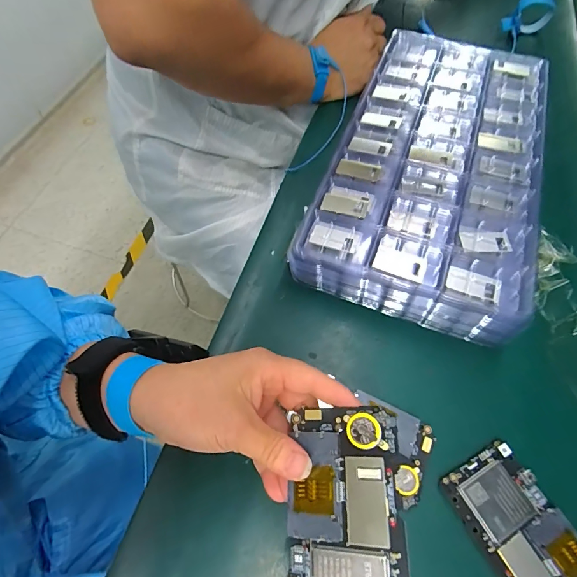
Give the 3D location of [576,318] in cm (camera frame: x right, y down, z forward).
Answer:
(26.7, 2.7, 33.2)

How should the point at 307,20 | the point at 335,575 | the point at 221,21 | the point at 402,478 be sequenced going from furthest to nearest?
the point at 307,20
the point at 221,21
the point at 402,478
the point at 335,575

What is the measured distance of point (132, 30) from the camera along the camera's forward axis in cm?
29.6

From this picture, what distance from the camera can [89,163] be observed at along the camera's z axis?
1368 millimetres

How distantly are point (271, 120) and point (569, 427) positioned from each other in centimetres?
49.9

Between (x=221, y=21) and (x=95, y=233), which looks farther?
(x=95, y=233)

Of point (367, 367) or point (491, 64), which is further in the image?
point (491, 64)

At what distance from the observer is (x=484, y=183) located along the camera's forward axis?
36.4 centimetres

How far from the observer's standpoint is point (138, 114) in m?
0.531

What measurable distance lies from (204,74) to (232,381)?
0.995 feet

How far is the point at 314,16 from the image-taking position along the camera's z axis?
1.506ft

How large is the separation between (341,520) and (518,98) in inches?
19.57

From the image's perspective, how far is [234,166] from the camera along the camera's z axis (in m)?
0.552

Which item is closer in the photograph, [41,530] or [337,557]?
[337,557]

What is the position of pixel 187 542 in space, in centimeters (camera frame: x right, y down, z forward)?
(-7.4, 18.7, 26.4)

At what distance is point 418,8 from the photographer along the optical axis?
2.172 ft

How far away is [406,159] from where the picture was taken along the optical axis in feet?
1.249

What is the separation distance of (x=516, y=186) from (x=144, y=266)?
3.684 feet

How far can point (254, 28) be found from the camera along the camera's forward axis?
0.352 meters

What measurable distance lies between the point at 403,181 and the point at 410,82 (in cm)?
18.1

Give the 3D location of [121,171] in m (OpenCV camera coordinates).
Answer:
(-0.646, -0.453, 1.393)

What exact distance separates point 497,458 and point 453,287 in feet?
0.460

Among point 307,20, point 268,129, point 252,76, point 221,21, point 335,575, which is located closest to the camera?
point 335,575
